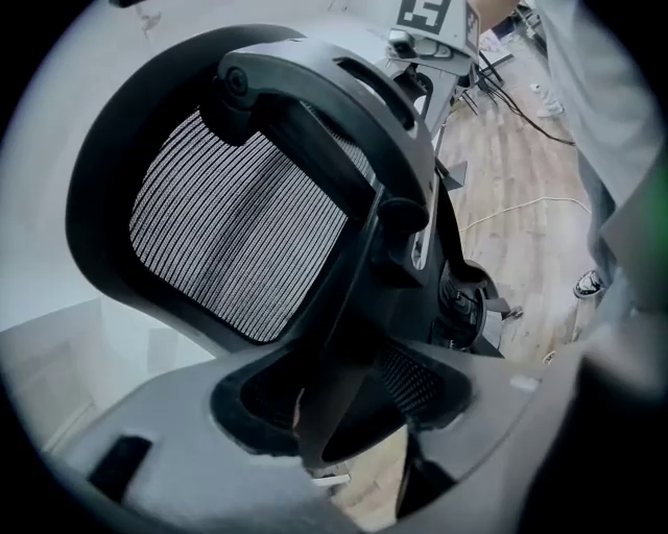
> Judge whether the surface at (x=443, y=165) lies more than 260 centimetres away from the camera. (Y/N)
N.
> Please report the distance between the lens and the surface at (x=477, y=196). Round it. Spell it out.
One hundred four centimetres.
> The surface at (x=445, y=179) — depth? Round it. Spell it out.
One hundred forty-four centimetres.
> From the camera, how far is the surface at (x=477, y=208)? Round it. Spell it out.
One hundred one centimetres.
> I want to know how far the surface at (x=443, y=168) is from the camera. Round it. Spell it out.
One hundred thirty-six centimetres.
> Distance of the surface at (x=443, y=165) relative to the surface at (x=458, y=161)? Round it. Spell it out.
Thirty-one centimetres.
